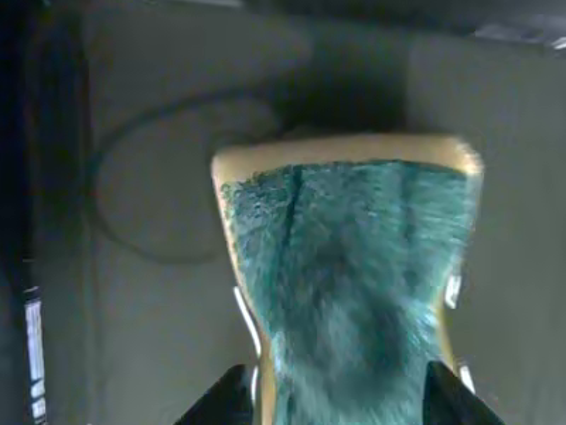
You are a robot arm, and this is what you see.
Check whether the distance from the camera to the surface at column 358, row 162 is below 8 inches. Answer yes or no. Yes.
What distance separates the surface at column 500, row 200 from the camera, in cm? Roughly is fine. 11 centimetres.
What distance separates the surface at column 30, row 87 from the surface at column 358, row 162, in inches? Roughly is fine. 3 inches.
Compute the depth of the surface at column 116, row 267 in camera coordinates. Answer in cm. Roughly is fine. 12 centimetres.
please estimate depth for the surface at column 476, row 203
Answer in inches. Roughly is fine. 4 inches.
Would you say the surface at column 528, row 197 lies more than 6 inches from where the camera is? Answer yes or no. No.
